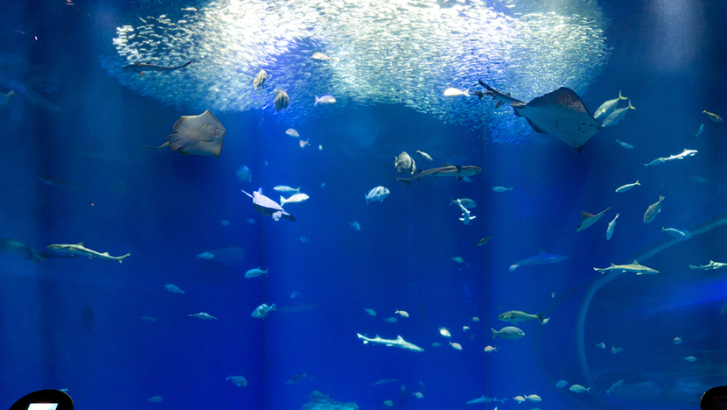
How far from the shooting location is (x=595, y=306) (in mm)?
10110

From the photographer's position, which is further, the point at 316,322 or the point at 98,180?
the point at 316,322

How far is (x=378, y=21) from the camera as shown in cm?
704

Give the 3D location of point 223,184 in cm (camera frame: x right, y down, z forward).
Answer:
(-384, -56, 1005)

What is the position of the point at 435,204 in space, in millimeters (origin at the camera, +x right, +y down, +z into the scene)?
(2240, -7, 11042)

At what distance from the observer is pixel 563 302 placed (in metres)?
10.0

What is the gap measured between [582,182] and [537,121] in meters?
7.41

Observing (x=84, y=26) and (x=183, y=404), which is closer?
(x=84, y=26)

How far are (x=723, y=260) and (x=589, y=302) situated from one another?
121 inches

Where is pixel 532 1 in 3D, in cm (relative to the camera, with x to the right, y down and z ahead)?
(303, -363, 639)

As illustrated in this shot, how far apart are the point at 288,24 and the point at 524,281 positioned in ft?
29.7

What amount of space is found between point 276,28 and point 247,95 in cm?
230

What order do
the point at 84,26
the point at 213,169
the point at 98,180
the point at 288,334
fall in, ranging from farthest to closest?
the point at 288,334 → the point at 213,169 → the point at 98,180 → the point at 84,26

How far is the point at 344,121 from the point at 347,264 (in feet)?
15.1

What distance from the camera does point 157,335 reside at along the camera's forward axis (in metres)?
9.95

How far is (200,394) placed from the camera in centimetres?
1070

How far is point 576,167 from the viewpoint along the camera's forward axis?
9.45 meters

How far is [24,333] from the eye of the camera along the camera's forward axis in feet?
25.2

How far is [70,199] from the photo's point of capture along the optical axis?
26.2 feet

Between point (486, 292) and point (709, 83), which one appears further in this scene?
point (486, 292)

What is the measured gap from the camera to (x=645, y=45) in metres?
7.13

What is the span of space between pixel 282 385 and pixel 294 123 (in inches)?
341

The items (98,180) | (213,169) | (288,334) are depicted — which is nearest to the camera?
(98,180)
